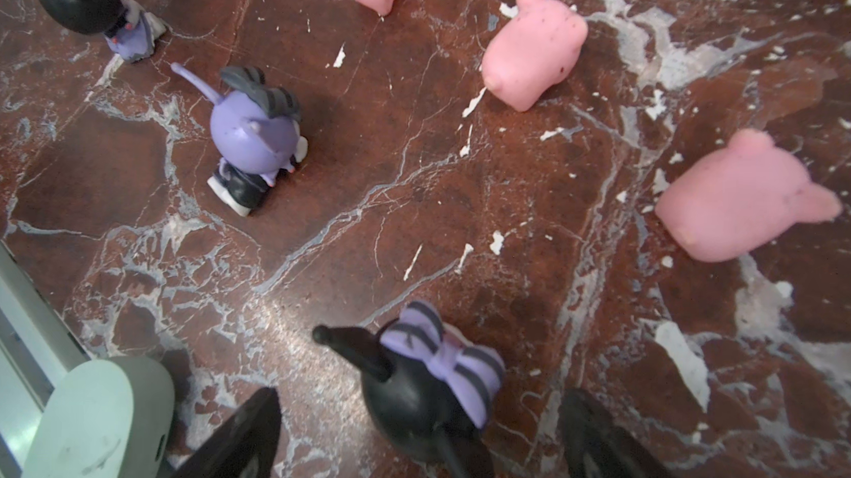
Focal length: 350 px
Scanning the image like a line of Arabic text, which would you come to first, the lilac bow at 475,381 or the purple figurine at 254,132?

the lilac bow

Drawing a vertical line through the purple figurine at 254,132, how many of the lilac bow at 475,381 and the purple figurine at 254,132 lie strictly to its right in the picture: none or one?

one

